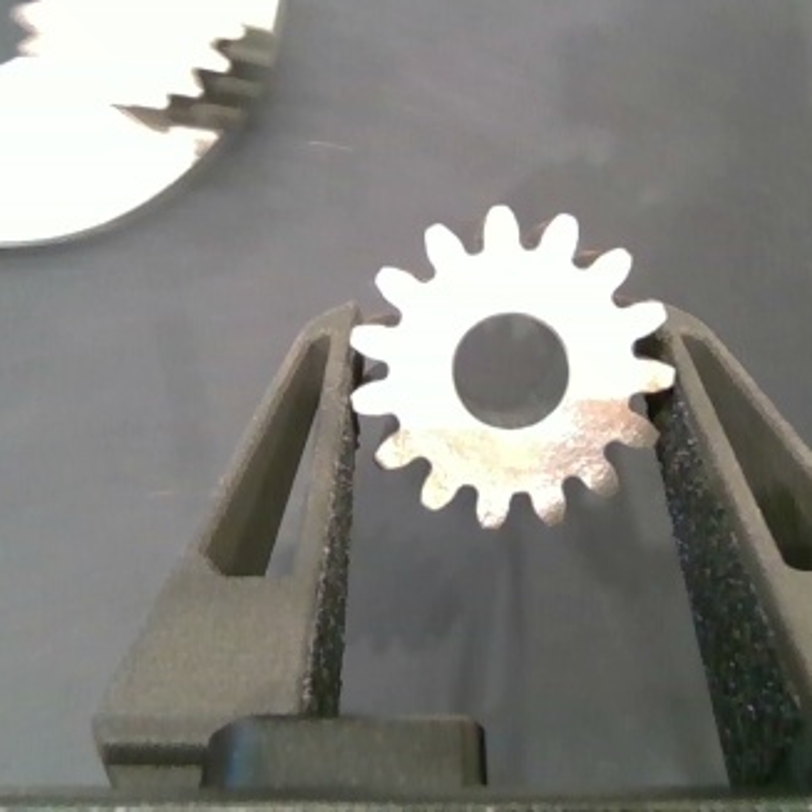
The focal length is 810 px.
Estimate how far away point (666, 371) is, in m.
0.10
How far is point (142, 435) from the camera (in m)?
0.20
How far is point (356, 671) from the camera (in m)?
0.20
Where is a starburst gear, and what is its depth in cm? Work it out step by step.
Position in the image: (507, 279)
Opposite edges: (425, 457), (619, 251)
Apparent size = √((619 - 425)² + (457 - 251)²) = 283 px
Actual size ≈ 3.6 cm
Distance = focal length · actual size / apparent size = 810 · 3.6 / 283 = 10.3 cm
